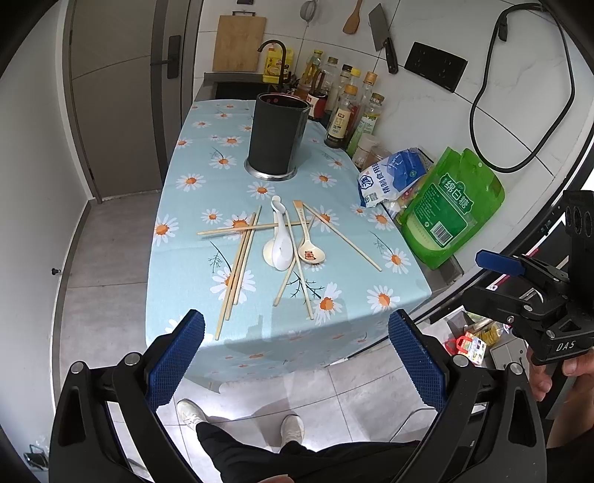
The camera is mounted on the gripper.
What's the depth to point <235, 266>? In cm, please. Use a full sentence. Looking through the camera, point <235, 266> is about 32.0 cm away.
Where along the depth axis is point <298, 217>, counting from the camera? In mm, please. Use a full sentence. Point <298, 217> is at a depth of 403 mm.
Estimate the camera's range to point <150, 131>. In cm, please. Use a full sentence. From the viewpoint of this photo, point <150, 131> is 112.2 cm away.
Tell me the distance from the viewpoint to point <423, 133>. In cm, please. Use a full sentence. Measured from the camera, point <423, 133> is 41.8 cm away.
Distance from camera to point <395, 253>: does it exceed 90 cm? no
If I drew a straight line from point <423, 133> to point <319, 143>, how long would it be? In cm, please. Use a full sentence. Point <423, 133> and point <319, 143> are 30.7 cm apart.
